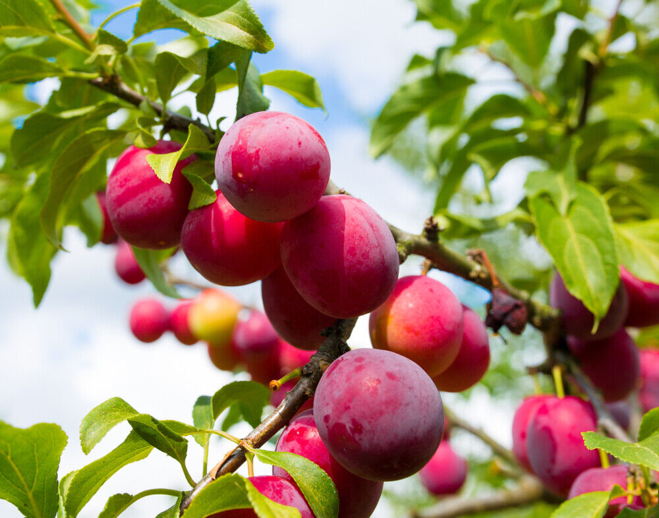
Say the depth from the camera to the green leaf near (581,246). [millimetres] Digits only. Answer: 340
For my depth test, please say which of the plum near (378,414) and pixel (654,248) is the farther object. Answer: pixel (654,248)
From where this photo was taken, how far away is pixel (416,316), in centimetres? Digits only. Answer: 28.1
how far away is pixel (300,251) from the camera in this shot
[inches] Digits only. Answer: 10.1
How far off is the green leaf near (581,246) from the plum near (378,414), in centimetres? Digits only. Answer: 14.8
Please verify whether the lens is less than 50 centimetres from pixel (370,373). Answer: Yes.
